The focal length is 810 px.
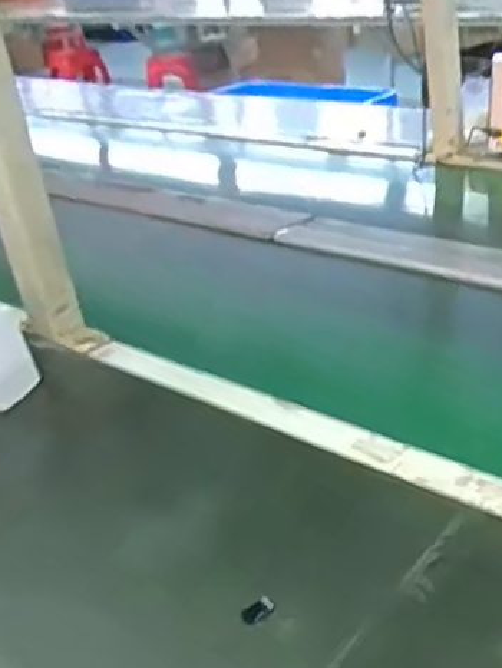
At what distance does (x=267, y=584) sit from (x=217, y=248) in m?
1.095

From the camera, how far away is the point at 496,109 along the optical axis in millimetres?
1193

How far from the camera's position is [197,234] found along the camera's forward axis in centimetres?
150.1

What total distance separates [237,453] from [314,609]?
130 mm

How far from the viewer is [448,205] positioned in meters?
1.285

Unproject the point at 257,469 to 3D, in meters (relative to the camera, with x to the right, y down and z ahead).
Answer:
(0.005, 0.091, 0.544)

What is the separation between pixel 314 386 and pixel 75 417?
1.107 meters

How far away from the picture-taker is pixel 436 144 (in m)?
1.229

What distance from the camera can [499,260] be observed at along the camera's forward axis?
1.298 metres

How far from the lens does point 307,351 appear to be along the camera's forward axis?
5.628 feet

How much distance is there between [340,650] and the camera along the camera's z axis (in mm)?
434

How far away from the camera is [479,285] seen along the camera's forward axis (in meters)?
1.325

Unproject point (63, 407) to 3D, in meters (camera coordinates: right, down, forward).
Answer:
(-0.149, 0.061, 0.681)

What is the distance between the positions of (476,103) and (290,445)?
2.733ft

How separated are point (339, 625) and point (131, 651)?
119 mm

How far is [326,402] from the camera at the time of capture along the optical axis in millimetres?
1765

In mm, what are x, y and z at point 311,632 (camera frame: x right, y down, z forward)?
(34, 167, 446)
